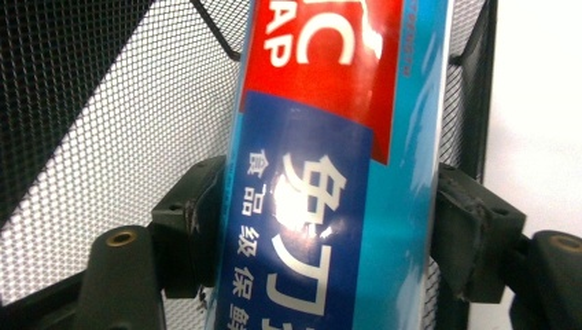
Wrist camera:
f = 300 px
Give me the range from the camera to the roll at (330, 124). No need to be exact. Answer: 65 mm
Give me the range from the camera to the spot at pixel (406, 147). No need to be exact. Answer: 69 mm
Give me the range from the camera to the spot at pixel (548, 19). No need to be exact. Answer: 183 mm
Give me the range from the camera to the spot at pixel (209, 183). No need to be exact. Answer: 80 mm
Give me the range from the camera to the spot at pixel (221, 84). No need to be exact. Answer: 239 mm
Give me the range from the camera to the spot at pixel (232, 180). No need to be exact. Answer: 75 mm
